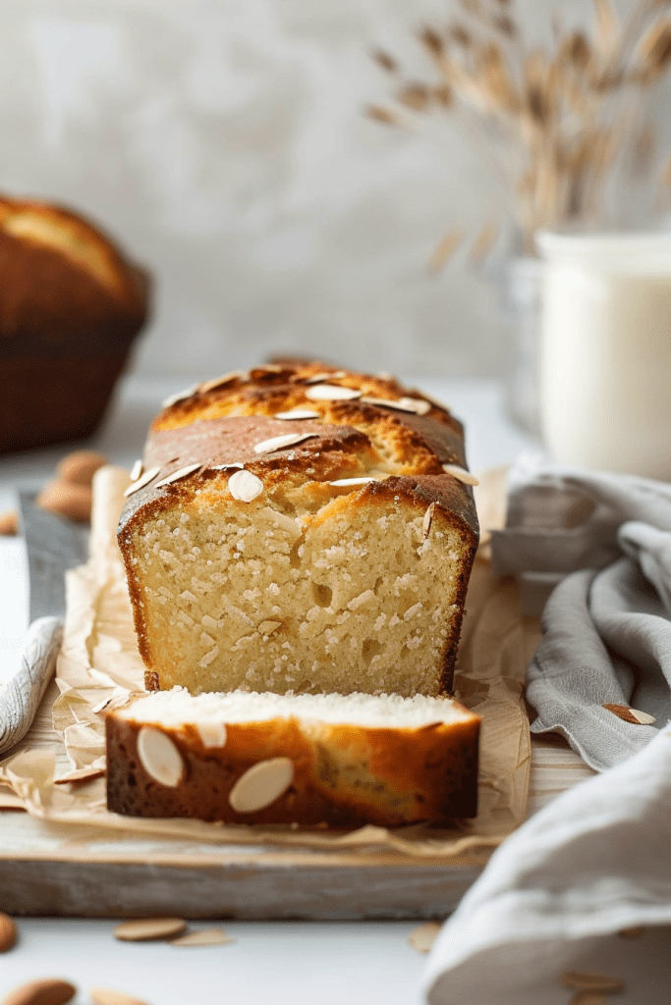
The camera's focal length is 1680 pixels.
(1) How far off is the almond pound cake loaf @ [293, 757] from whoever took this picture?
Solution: I'd say 48.1 cm.
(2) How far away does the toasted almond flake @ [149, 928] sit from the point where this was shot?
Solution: The toasted almond flake @ [149, 928] sits about 46.3 cm away.
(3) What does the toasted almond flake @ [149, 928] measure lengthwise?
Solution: I'd say 2.0 cm.
